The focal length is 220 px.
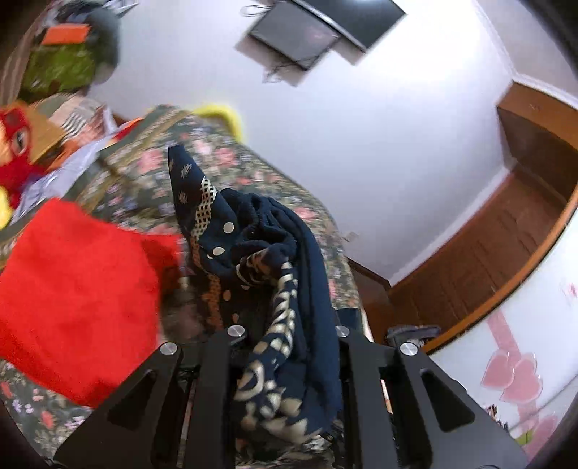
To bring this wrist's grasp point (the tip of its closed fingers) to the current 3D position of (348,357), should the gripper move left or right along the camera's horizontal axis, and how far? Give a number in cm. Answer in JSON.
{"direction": "right", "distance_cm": 2.1}

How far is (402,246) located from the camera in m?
1.885

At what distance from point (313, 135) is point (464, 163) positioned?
131.7 cm

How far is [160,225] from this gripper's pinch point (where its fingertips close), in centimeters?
33.3

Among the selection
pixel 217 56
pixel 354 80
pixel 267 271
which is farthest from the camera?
pixel 354 80

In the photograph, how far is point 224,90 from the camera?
1002 mm

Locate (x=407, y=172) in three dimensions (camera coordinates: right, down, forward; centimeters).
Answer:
(85.2, -43.7, 140.5)

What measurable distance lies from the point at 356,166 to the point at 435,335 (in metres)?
1.324

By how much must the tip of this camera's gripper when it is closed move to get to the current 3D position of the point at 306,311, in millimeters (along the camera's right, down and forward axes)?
(7, -2, -43)

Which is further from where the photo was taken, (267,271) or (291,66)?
(291,66)

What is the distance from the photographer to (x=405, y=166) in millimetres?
1376

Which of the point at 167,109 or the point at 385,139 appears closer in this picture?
the point at 167,109

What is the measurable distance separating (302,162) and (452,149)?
3.911 feet

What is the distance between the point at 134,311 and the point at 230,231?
5.96 inches

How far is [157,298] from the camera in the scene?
0.208 meters

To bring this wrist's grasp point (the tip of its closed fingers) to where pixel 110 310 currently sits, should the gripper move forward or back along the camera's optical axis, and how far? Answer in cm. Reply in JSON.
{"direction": "forward", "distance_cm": 3.6}

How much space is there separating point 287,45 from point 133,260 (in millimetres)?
1149

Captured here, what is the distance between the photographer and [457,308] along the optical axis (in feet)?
4.522

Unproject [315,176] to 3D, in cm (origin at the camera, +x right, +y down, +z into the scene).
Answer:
(16.4, -36.5, 139.9)

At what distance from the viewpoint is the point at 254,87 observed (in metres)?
1.015

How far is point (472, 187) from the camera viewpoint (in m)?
1.499

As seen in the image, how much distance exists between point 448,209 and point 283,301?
84.45 inches

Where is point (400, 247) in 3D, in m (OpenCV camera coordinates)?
(1.031, 0.142, 1.897)

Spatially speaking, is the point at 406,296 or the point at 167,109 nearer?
the point at 167,109

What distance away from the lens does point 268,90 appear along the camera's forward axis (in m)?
1.033

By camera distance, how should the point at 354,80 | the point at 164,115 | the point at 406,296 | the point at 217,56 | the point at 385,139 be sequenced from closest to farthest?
1. the point at 164,115
2. the point at 217,56
3. the point at 354,80
4. the point at 385,139
5. the point at 406,296

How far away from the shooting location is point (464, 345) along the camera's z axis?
80.7cm
